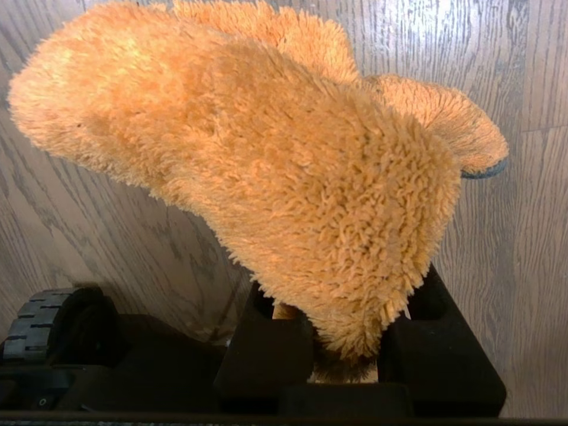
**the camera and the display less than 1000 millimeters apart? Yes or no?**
Not found

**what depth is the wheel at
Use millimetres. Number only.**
456

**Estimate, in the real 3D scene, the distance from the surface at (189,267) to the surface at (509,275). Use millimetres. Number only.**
437

